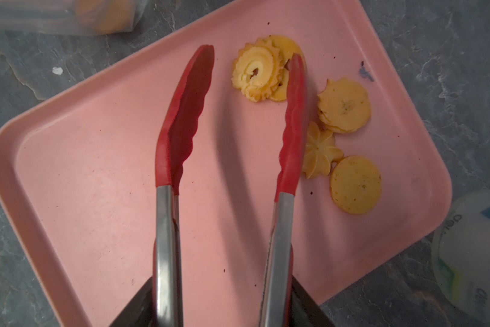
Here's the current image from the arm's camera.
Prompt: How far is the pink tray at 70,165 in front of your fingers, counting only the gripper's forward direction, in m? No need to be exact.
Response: Approximately 0.08 m.

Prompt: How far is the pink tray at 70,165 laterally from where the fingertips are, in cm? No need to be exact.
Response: Left: 12 cm.

